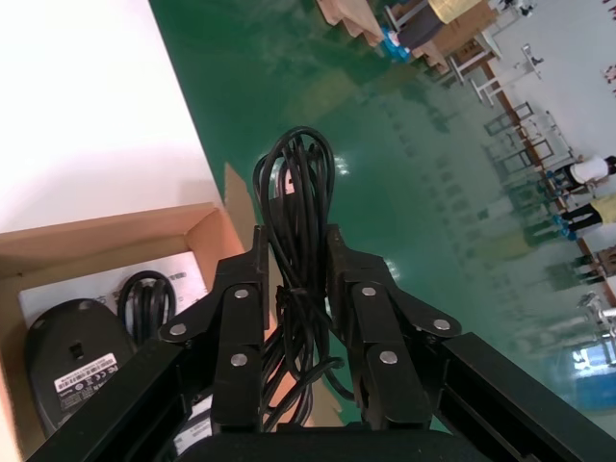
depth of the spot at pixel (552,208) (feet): 13.5
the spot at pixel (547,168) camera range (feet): 13.3
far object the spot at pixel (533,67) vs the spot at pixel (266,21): spot at pixel (533,67)
